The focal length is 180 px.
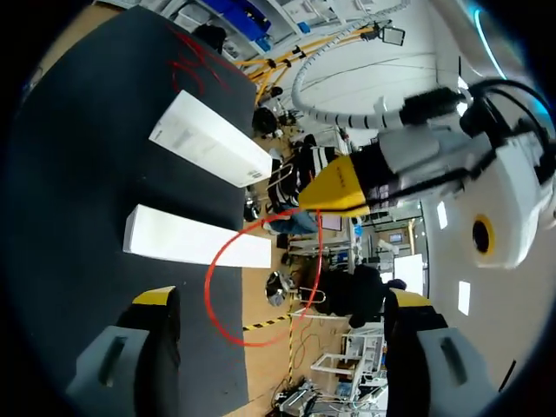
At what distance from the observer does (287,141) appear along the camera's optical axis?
8.225 feet

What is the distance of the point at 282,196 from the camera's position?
122.2 centimetres

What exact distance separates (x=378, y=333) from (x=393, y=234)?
10.002 feet

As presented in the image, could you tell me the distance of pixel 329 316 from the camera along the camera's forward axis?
165.9cm

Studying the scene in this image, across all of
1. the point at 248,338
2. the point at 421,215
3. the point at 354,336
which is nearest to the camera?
the point at 248,338

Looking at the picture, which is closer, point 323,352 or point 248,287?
point 248,287

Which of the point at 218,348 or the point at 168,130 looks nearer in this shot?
the point at 168,130

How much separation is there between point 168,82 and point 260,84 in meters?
1.912

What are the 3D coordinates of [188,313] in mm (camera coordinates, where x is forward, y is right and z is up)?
(298, -191, -206)

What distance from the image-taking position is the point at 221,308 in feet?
1.201

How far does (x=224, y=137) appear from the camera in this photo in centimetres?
32.0

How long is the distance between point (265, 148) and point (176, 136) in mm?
1839

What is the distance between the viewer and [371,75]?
1.821 meters

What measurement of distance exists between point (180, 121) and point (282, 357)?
225.4 cm

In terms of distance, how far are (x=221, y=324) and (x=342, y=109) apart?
3180 millimetres

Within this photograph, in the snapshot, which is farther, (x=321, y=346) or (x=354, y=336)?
(x=354, y=336)

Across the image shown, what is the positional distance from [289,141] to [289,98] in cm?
70.1

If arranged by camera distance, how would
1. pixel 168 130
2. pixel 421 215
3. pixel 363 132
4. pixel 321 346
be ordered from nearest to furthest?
1. pixel 168 130
2. pixel 321 346
3. pixel 363 132
4. pixel 421 215

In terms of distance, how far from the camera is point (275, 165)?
213.7cm

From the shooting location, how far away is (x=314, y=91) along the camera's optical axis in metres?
2.256

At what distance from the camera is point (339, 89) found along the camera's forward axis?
217.3 cm

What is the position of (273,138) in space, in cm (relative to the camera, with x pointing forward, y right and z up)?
(218.2, -11.9, 93.4)

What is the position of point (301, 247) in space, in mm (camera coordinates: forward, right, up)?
(2088, 212, -400)
